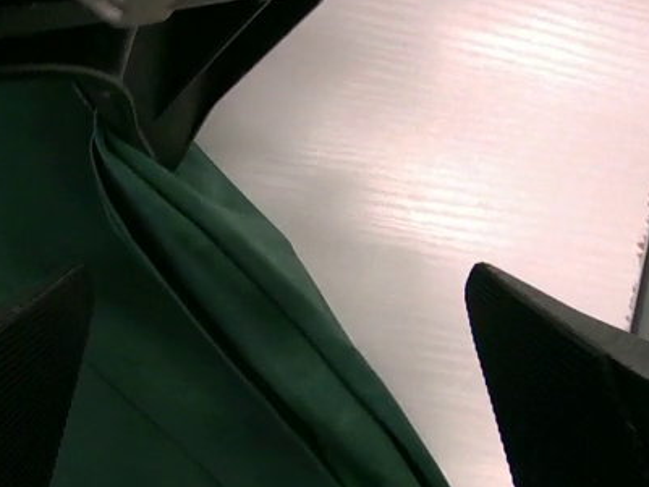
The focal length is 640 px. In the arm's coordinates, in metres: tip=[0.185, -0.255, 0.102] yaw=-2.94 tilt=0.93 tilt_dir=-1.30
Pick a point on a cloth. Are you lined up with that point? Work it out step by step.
Cloth: pixel (238, 455)
Going straight down, the gripper lands at: (300, 267)
Gap right in the image ≈ -0.022 m
Gap up in the image ≈ -0.069 m
Image right, in the arm's axes = (cos(yaw), sin(yaw)) = (cos(-2.94), sin(-2.94)) = (-0.980, -0.200)
Image up, in the arm's axes = (-sin(yaw), cos(yaw)) = (0.200, -0.980)
Move = gap right · image right + gap up · image up = -0.022 · (-0.980, -0.200) + (-0.069) · (0.200, -0.980) = (0.008, 0.072) m
Target = tip + move = (0.185, -0.255) + (0.008, 0.072) = (0.193, -0.183) m
Length of the move = √(0.008² + 0.072²) = 0.072 m
Lined up (within 0.02 m)? 0.072 ≥ 0.02, so no
